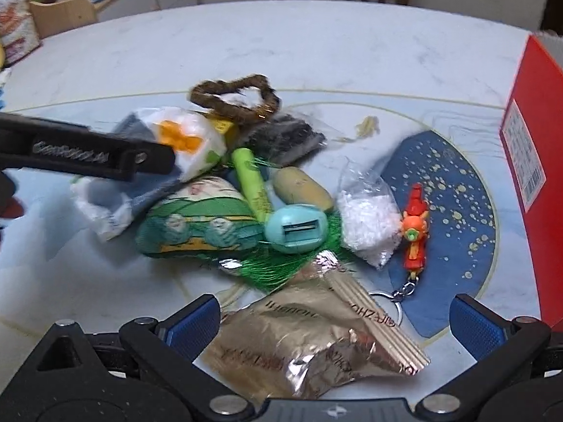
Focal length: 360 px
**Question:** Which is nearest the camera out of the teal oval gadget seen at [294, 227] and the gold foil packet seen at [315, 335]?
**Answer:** The gold foil packet

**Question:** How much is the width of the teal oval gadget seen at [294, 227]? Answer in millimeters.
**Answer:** 39 millimeters

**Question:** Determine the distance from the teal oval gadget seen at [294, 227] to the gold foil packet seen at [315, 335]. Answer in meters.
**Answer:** 0.080 meters

